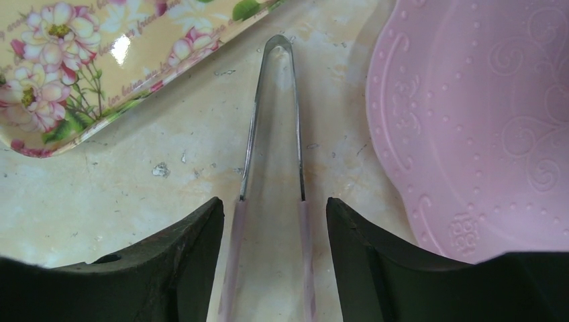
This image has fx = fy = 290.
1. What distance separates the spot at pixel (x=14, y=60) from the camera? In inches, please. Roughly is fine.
The camera is 6 in from the spot at pixel (x=14, y=60).
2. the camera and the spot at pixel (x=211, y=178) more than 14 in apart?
No
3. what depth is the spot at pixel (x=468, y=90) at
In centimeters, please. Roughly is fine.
About 16 cm from the camera.
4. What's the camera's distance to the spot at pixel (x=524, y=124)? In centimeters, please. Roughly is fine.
Estimated at 16 cm.
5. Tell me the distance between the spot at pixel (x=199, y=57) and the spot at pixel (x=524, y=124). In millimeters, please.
Close to 182 mm.
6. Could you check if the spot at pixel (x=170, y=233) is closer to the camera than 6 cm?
No
